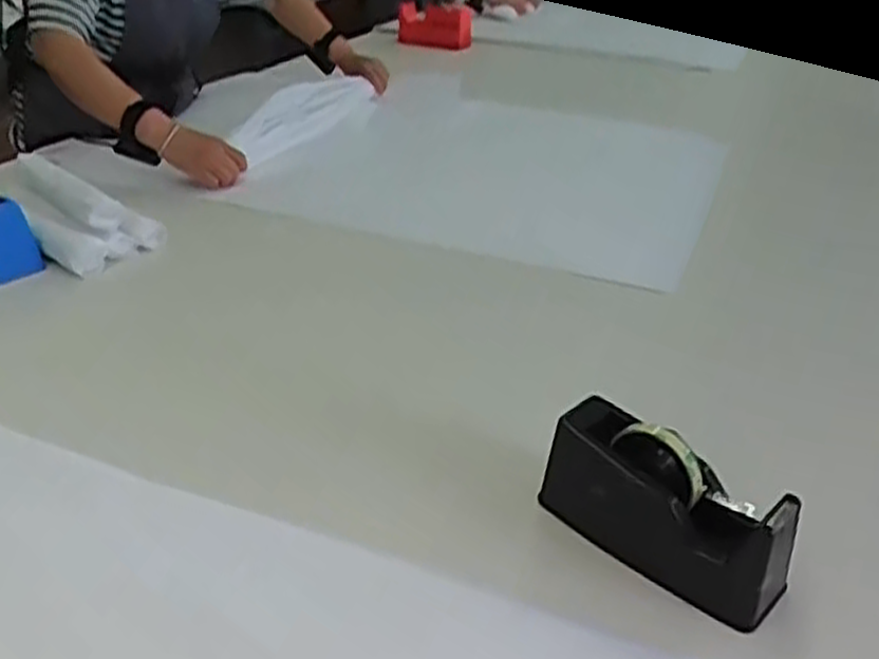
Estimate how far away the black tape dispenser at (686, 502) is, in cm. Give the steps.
Edges: (550, 448), (789, 574)
Real span ≈ 21.8 cm
Span in the image = √((789 − 550)² + (574 − 448)²) = 270 px
Focal length ≈ 840 px
Distance from the camera = focal length × real span / span in the image = 840 × 21.8 / 270 = 67.8 cm
